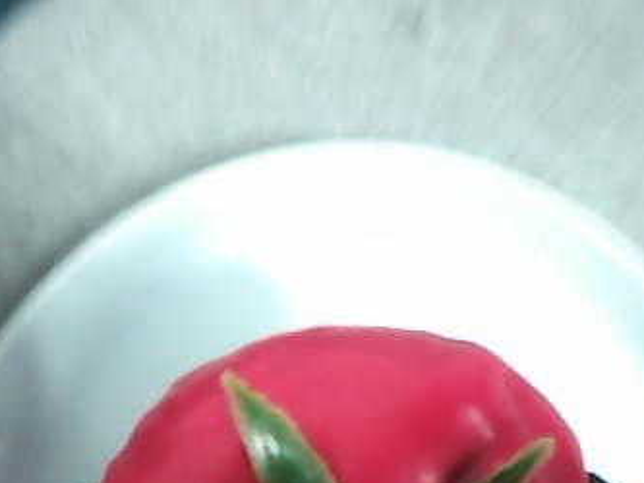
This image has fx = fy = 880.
Can you measure the plate at x=352, y=246 to point x=173, y=188 (centimetres)? Tell me briefly.
Answer:
Just about 4.6 cm.
Can you measure point x=14, y=99 to point x=285, y=323 (centimetres)? Tell me briefly.
Answer:
Just about 8.5 cm.
Can you measure point x=76, y=192 to point x=391, y=472 (centimetres)? Tell me briefly.
Answer:
Just about 13.4 cm.
Can you measure point x=153, y=261 to point x=470, y=165 (centimetres)? Tell me briefly.
Answer:
Just about 8.0 cm.
Which sits in front relative to the camera, point x=391, y=472 or the plate at x=352, y=246? Tell me briefly.
Answer:
point x=391, y=472
Range to point x=76, y=192 (centimetres)? Tell me briefly.
Answer:
Estimated at 21.4 cm.
Point x=285, y=323 is how far from the camera (centimetres)? Tell me briefly.
Answer:
20.9 cm, roughly.
